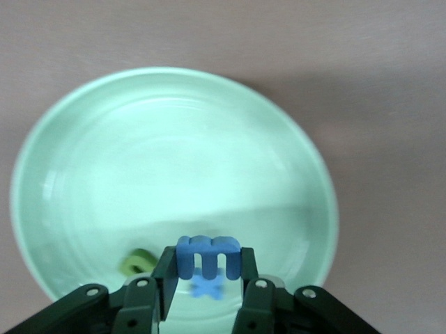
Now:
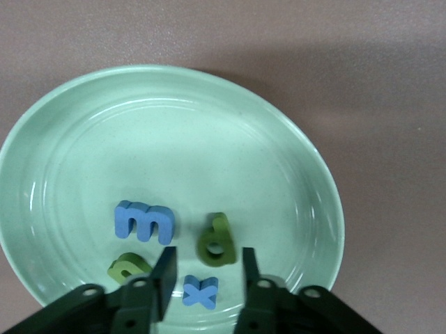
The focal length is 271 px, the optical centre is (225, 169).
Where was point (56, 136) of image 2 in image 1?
[70, 139]
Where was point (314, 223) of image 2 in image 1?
[309, 204]
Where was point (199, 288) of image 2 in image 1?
[208, 278]
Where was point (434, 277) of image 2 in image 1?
[428, 253]
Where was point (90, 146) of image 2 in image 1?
[100, 148]
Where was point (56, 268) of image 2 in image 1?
[71, 268]
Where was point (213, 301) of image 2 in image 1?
[221, 291]
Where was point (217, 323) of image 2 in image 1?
[226, 314]
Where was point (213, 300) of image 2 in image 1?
[221, 290]
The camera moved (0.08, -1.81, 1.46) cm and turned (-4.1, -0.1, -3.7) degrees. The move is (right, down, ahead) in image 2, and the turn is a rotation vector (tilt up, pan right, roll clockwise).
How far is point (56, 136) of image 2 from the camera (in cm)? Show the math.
Same point in image 1: (70, 139)
Lens distortion: small
Without the rotation = (70, 139) rotated by (4.1, 0.1, 3.7) degrees = (72, 109)
Disparity in y = 109 - 136 = -27 px
Pixels from centre = 109 - 169 = -60 px
Depth = (focal length * move down - pixels from centre * move ahead) / disparity = (271 * (-1.81) - (-60) * 1.46) / (-27) = (-490.51 - (-87.6)) / (-27) = -402.91 / (-27) = 14.9 cm
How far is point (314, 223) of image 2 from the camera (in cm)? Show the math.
Same point in image 1: (309, 204)
Lens distortion: small
Without the rotation = (309, 204) rotated by (4.1, 0.1, 3.7) degrees = (307, 190)
Disparity in y = 190 - 223 = -33 px
Pixels from centre = 190 - 169 = 21 px
Depth = (focal length * move down - pixels from centre * move ahead) / disparity = (271 * (-1.81) - 21 * 1.46) / (-33) = (-490.51 - 30.66) / (-33) = -521.17 / (-33) = 15.8 cm
